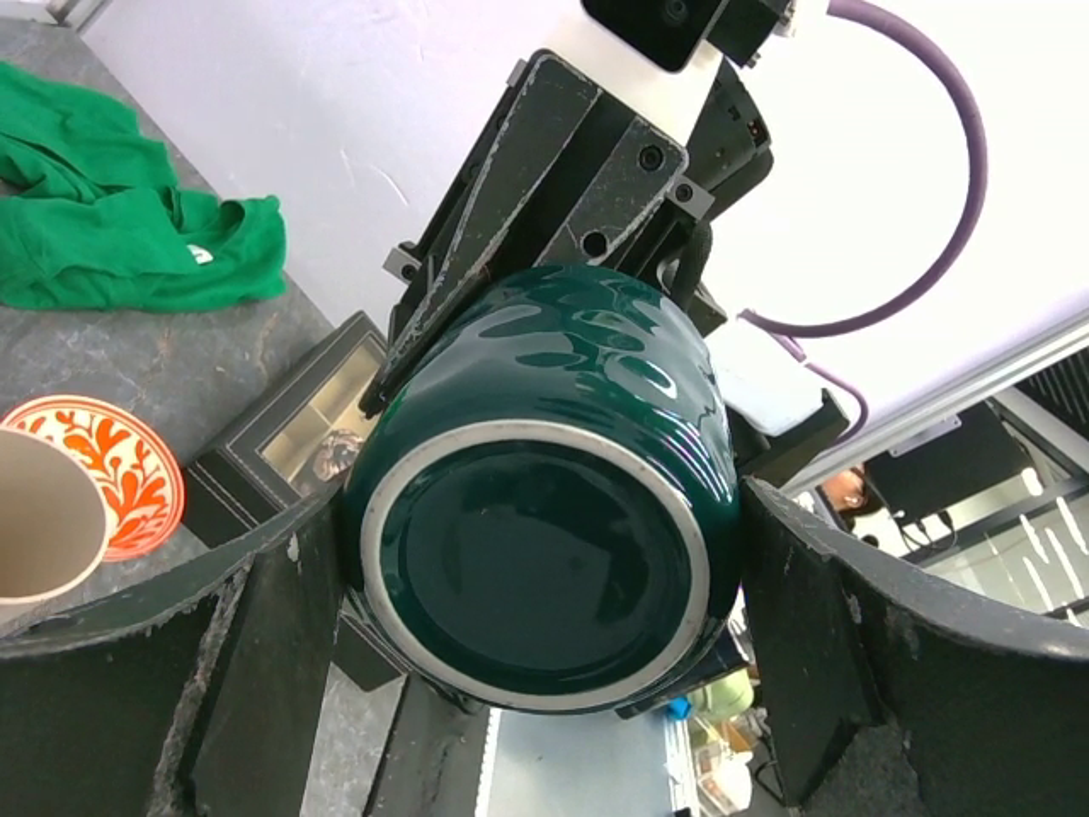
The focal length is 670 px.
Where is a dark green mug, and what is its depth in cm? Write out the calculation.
Pixel: (541, 492)
Opposite edges: (344, 505), (733, 476)
Apparent size = sqrt((733 - 344)^2 + (505 - 476)^2) = 390 px
True size ≈ 7.4 cm
Depth = focal length * true size / apparent size = 670 * 7.4 / 390 = 12.7 cm
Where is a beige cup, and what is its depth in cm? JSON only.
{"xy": [55, 519], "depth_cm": 33.2}
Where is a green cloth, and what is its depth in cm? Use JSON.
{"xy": [99, 228], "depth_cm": 54.9}
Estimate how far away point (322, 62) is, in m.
0.77
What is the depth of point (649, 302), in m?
0.17
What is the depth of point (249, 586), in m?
0.09
